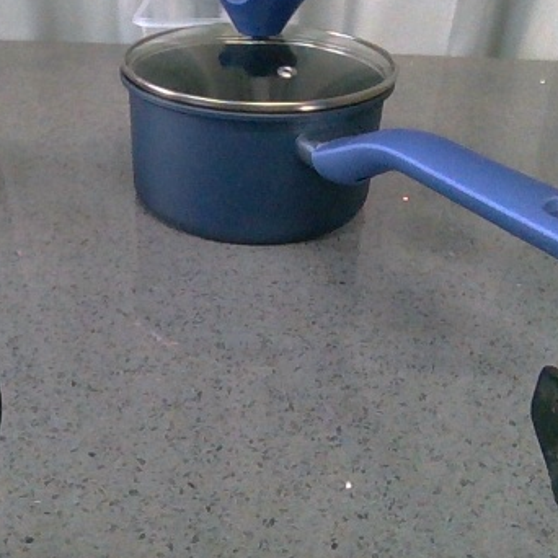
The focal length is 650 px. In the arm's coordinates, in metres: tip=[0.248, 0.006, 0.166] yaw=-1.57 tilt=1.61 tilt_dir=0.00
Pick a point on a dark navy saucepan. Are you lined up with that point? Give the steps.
Dark navy saucepan: at (260, 144)
Where the gripper would land if it went straight down: below the picture
Error right in the picture ≈ 0.022 m
Error up in the picture ≈ 0.259 m
Picture right, in the arm's axes = (cos(yaw), sin(yaw)) = (cos(-1.57), sin(-1.57)) = (0.001, -1.000)
Picture up, in the arm's axes = (-sin(yaw), cos(yaw)) = (1.000, 0.001)
Move = error right × picture right + error up × picture up = 0.022 × (0.001, -1.000) + 0.259 × (1.000, 0.001) = (0.259, -0.022) m
New position = tip + move = (0.248, 0.006) + (0.259, -0.022) = (0.507, -0.016) m
Distance to move = √(0.259² + (-0.022)²) = 0.260 m
Lined up (within 0.02 m)? 0.260 ≥ 0.02, so no
